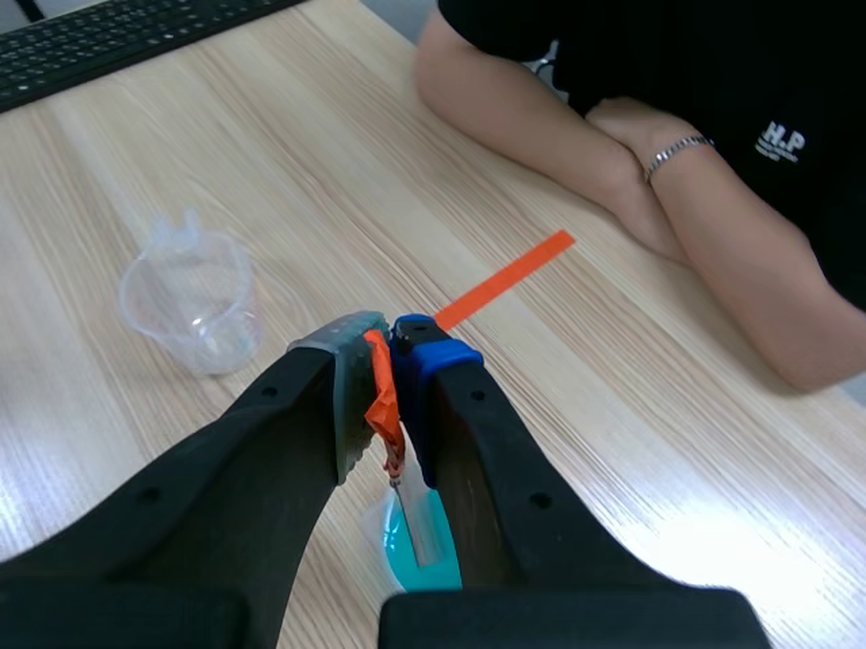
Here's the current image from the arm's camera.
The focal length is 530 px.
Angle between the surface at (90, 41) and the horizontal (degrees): 1
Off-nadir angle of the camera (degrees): 28
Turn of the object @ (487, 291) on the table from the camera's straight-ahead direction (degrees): 53
